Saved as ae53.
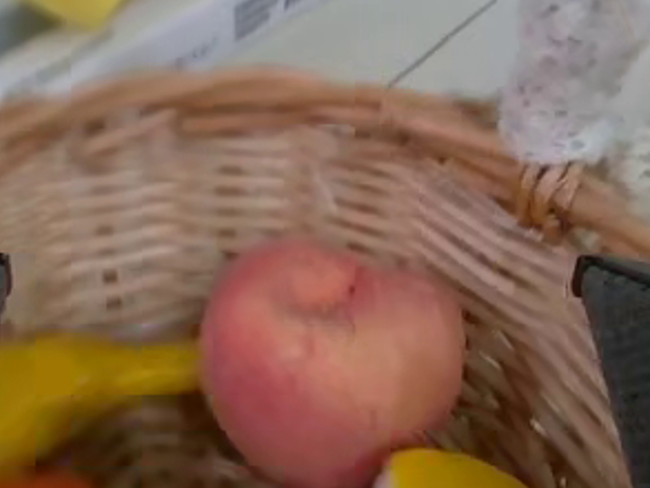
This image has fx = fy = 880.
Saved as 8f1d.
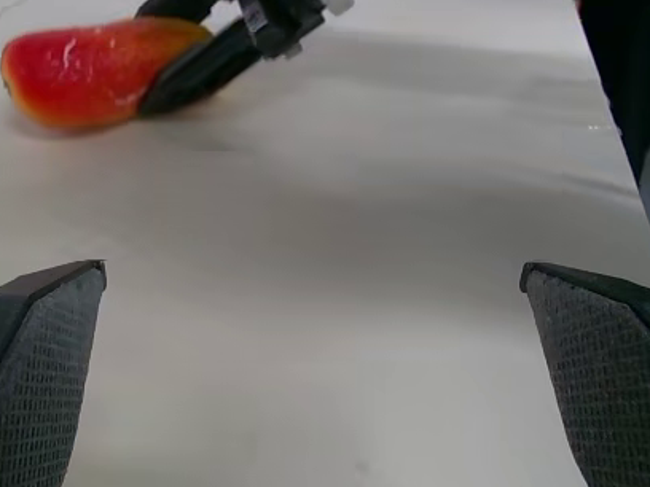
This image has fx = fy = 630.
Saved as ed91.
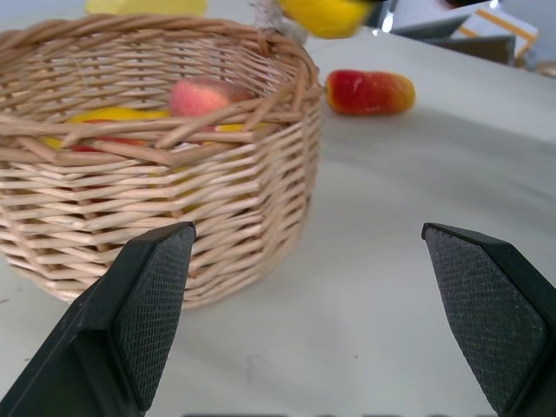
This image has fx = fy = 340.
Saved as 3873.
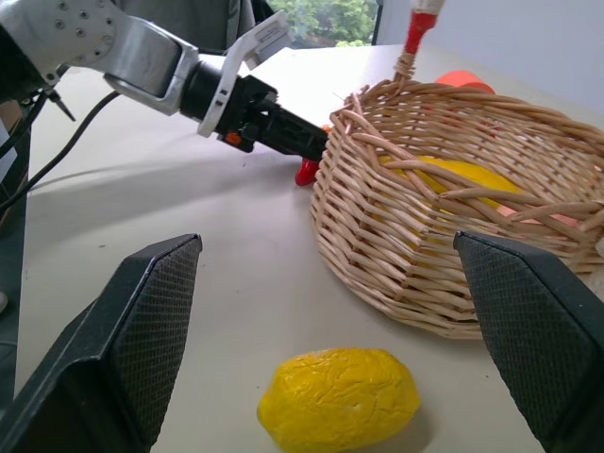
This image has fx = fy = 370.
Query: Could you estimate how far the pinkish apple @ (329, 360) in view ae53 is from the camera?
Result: It's roughly 18.9 cm from the lens.
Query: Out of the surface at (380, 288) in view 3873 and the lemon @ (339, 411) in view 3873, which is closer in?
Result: Pretty sure it's the lemon @ (339, 411) in view 3873.
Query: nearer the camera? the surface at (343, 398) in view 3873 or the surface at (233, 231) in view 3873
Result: It looks like the surface at (343, 398) in view 3873 is nearer.
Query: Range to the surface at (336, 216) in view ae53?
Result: Maybe 21.5 cm.
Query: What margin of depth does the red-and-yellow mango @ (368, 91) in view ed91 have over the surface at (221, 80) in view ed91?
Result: The gap is 10.0 cm.
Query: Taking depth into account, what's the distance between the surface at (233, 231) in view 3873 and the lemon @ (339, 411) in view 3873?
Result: Somewhere around 16.7 cm.
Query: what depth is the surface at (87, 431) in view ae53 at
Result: About 22.2 cm from the camera.
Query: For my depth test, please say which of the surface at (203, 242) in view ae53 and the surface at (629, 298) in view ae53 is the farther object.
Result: The surface at (203, 242) in view ae53, I'd say.
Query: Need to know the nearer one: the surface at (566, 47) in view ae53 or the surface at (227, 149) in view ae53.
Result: The closer one is the surface at (566, 47) in view ae53.
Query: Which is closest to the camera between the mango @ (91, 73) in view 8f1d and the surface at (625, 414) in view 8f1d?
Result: The closer one is the surface at (625, 414) in view 8f1d.
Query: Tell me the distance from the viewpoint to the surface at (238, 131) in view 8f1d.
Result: About 31.2 cm.
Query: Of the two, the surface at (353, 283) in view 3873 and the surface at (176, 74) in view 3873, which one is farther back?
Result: The surface at (176, 74) in view 3873 is the more distant one.
